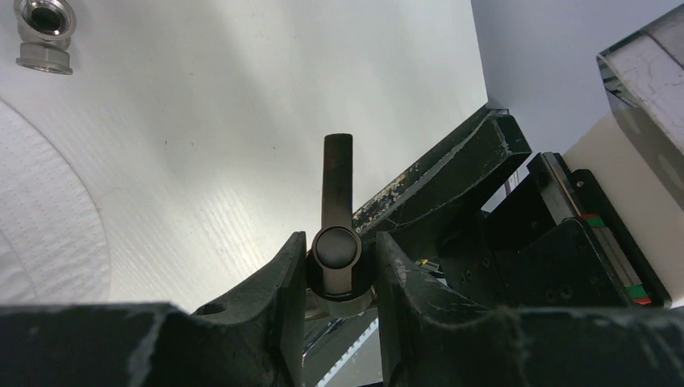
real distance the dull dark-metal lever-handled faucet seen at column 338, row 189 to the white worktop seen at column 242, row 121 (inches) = 8.5
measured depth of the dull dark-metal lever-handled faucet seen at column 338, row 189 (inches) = 5.4
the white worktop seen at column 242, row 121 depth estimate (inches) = 12.6
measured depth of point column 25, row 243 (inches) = 9.0
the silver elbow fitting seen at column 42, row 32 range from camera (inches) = 7.6
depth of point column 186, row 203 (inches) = 11.8
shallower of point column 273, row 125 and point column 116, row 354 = point column 116, row 354
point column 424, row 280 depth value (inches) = 3.5
